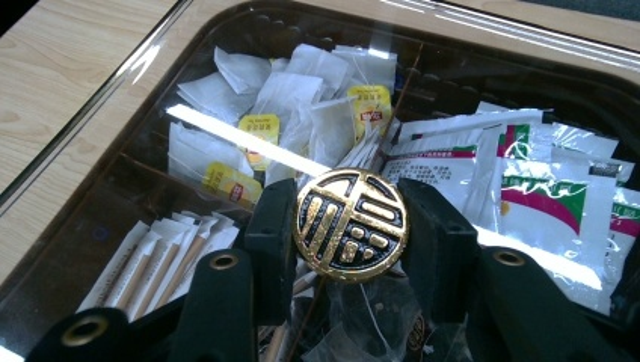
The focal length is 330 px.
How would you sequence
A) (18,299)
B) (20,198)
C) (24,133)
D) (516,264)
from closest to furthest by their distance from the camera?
(516,264) < (18,299) < (20,198) < (24,133)

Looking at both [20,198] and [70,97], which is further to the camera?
[70,97]

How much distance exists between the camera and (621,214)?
0.147m

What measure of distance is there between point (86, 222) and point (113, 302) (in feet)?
0.137

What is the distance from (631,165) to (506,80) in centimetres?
7.2

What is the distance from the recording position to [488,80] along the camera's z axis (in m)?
0.185

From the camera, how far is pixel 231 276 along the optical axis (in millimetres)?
62

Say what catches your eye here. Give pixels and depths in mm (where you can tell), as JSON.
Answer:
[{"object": "clear lid", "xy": [151, 68]}, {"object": "round gold-and-black knob", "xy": [350, 225], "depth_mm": 87}]

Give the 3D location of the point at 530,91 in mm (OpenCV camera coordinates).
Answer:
(115, -49, 178)

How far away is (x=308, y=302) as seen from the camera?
0.137 metres

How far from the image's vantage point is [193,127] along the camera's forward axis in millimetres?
187

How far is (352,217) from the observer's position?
0.088 metres

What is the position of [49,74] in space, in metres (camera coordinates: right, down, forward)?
(-0.237, -0.093, 0.286)

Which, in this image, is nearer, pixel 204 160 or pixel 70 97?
pixel 204 160

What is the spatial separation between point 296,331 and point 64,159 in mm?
230

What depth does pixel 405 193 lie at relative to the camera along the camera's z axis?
0.298 ft

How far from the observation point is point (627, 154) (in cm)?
16.5

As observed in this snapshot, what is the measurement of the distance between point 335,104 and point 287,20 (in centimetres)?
7.5
